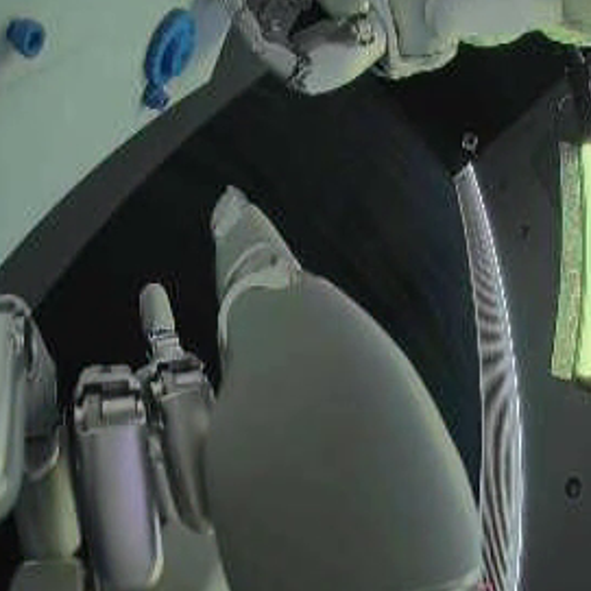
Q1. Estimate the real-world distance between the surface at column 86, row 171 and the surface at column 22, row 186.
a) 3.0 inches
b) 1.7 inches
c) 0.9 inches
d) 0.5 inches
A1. a

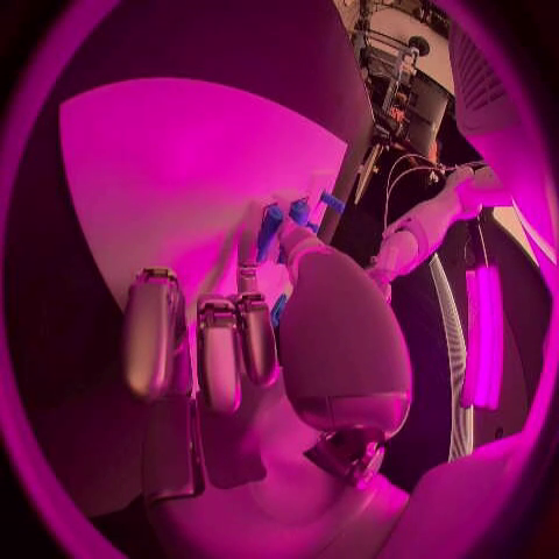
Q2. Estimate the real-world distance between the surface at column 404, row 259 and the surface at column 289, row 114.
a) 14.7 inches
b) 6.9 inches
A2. a

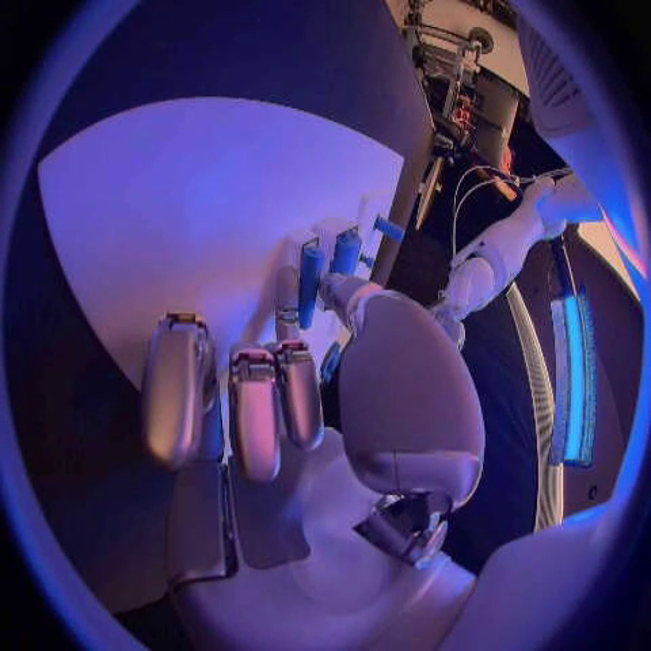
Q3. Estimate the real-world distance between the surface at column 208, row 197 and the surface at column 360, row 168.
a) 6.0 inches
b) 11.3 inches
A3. a

